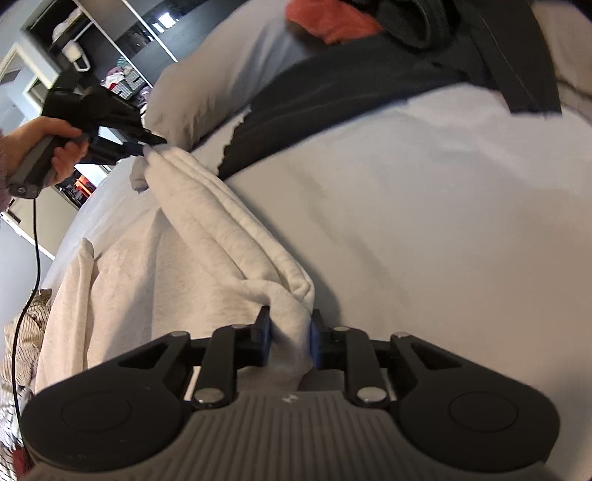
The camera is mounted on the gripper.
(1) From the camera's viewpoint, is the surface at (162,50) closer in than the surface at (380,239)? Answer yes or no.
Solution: no
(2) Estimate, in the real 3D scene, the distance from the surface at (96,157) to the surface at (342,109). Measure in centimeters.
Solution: approx. 32.5 centimetres
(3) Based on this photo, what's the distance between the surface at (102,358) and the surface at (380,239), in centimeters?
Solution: approx. 34.1 centimetres
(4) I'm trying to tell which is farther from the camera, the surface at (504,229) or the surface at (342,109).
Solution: the surface at (342,109)
